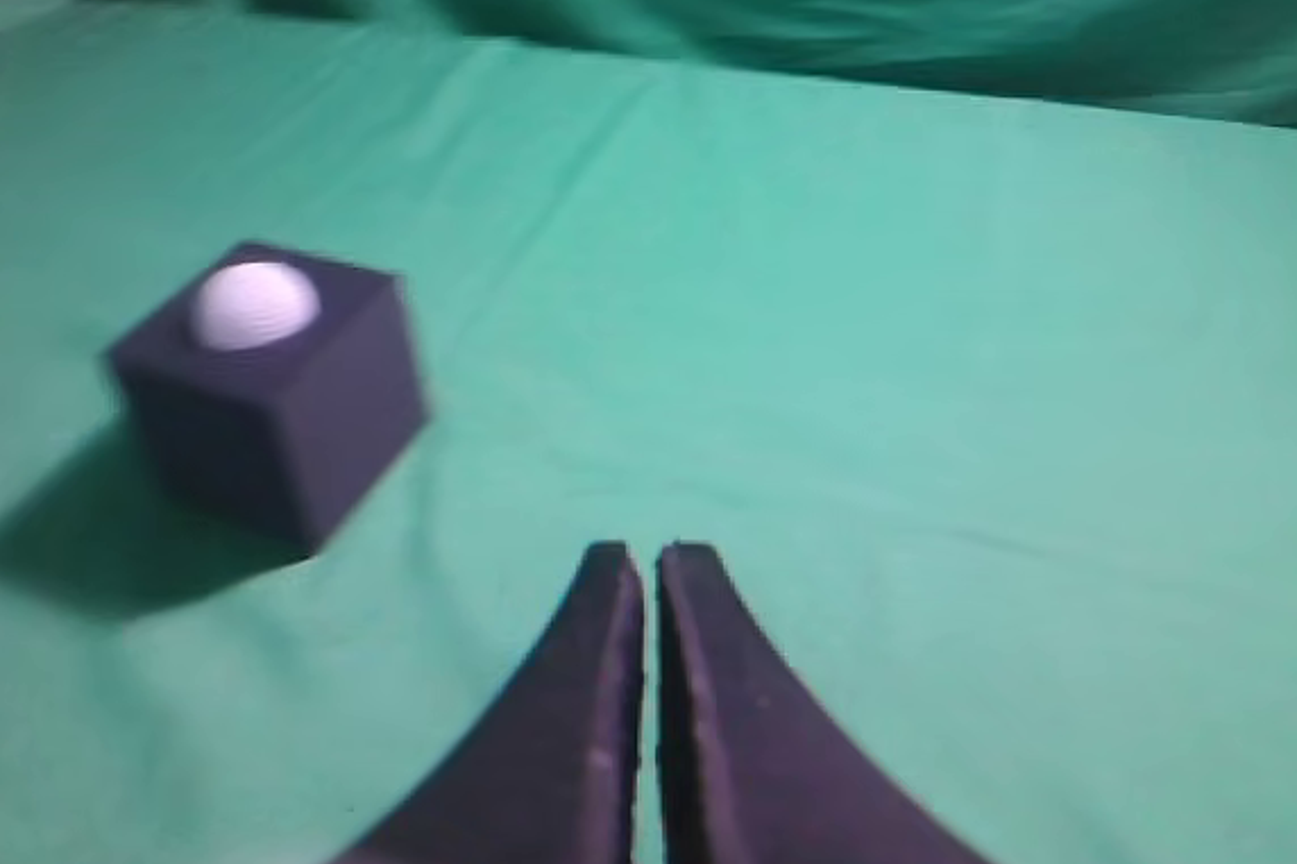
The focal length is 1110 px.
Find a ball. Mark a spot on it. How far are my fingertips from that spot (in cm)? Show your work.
Where the fingertips would meet: pixel (638, 532), depth ≈ 12.1 cm
Ball: pixel (252, 302), depth ≈ 41.4 cm
Forward = object depth - fingertip depth = 41.4 - 12.1 = 29.3 cm
Right of the fingertips ≈ -14.6 cm
Down from the fingertips ≈ -2.4 cm
Distance = sqrt(forward^2 + right^2 + down^2) = sqrt(29.3^2 + (-14.6)^2 + (-2.4)^2) = 32.8 cm
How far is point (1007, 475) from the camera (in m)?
0.451
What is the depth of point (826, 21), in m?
0.759
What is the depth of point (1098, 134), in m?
0.657
